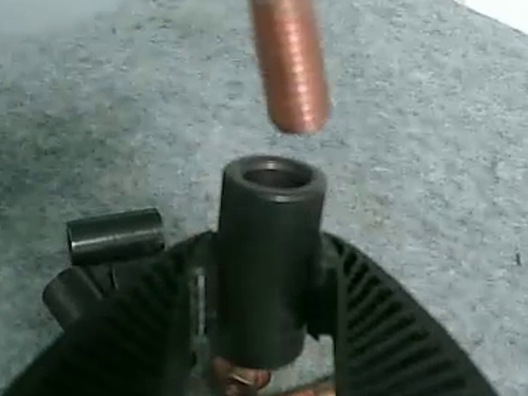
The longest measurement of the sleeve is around 41 mm.
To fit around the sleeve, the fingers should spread 19 mm.
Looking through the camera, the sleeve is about 113 mm away.
